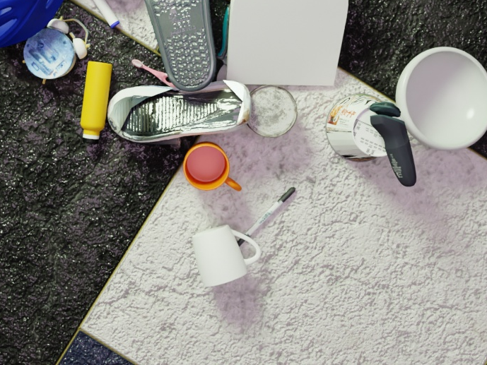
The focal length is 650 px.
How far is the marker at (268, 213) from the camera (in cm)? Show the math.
Edge pixels: (238, 244), (295, 188)
Real span across the view ≈ 14.4 cm
Apparent span = √((295 - 238)² + (244 - 188)²) = 80 px
Distance from the camera = focal length · real span / apparent span = 650 · 14.4 / 80 = 117.0 cm
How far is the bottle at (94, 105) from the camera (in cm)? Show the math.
Edge pixels: (99, 61), (90, 139)
Real span across the view ≈ 14.0 cm
Apparent span = √((99 - 90)² + (139 - 61)²) = 79 px
Distance from the camera = focal length · real span / apparent span = 650 · 14.0 / 79 = 115.2 cm
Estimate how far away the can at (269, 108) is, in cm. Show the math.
Edge pixels: (271, 85), (271, 137)
Real span across the view ≈ 9.1 cm
Apparent span = 137 - 85 = 52 px
Distance from the camera = focal length · real span / apparent span = 650 · 9.1 / 52 = 113.8 cm
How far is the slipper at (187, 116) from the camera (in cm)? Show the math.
Edge pixels: (107, 116), (250, 107)
Real span across the view ≈ 25.0 cm
Apparent span = √((250 - 107)² + (116 - 107)²) = 143 px
Distance from the camera = focal length · real span / apparent span = 650 · 25.0 / 143 = 113.6 cm
